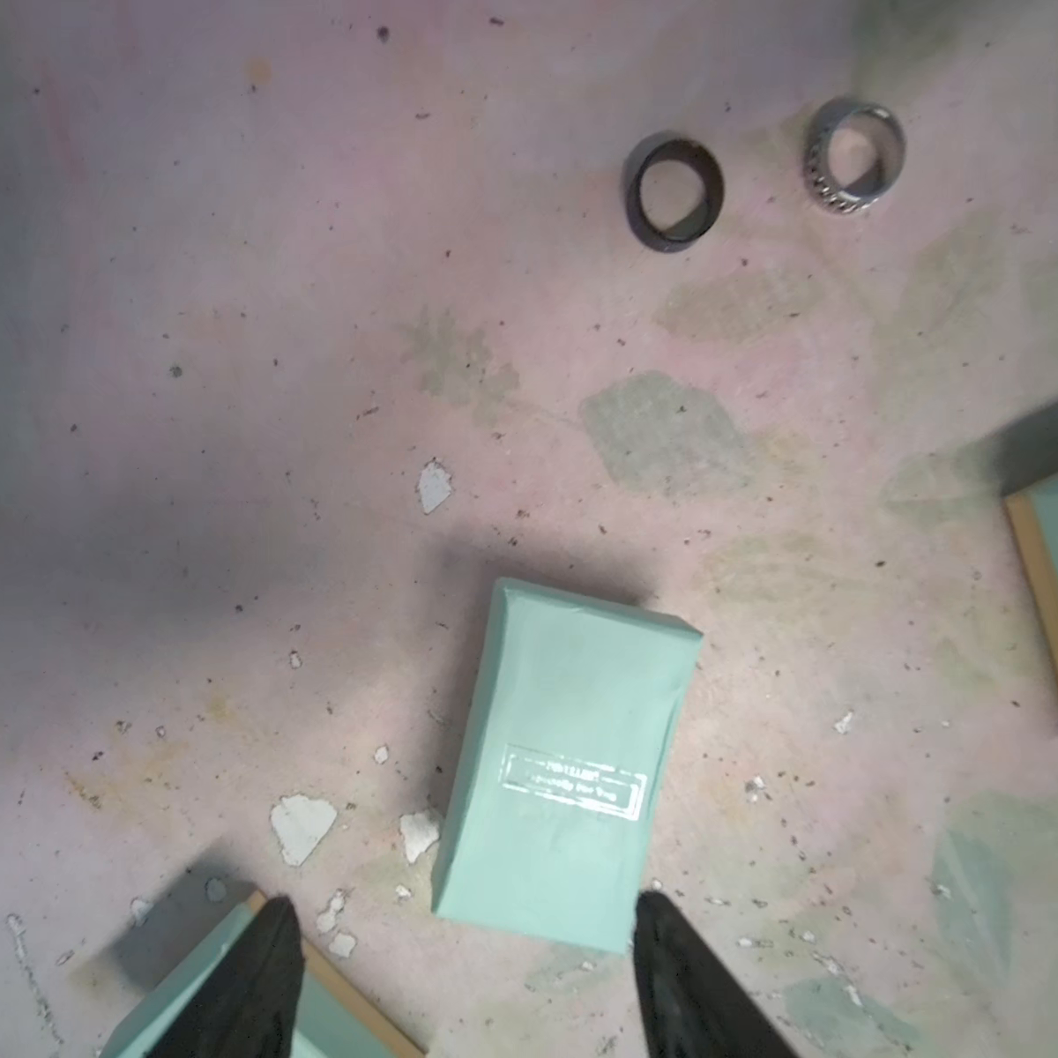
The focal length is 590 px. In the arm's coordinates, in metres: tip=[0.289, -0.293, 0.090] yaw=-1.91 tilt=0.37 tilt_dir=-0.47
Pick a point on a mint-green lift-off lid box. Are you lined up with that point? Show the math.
Mint-green lift-off lid box: pixel (586, 670)
Where the gripper would land: (454, 754)
Error right in the image ≈ 0.030 m
Error up in the image ≈ 0.022 m
Image right, in the arm's axes = (cos(yaw), sin(yaw)) = (cos(-1.91), sin(-1.91)) = (-0.333, -0.943)
Image up, in the arm's axes = (-sin(yaw), cos(yaw)) = (0.943, -0.333)
Move = error right · image right + error up · image up = 0.030 · (-0.333, -0.943) + 0.022 · (0.943, -0.333) = (0.011, -0.036) m
New position = tip + move = (0.289, -0.293) + (0.011, -0.036) = (0.300, -0.329) m
Distance to move = √(0.011² + (-0.036)²) = 0.038 m
Lined up (within 0.02 m)? 0.038 ≥ 0.02, so no
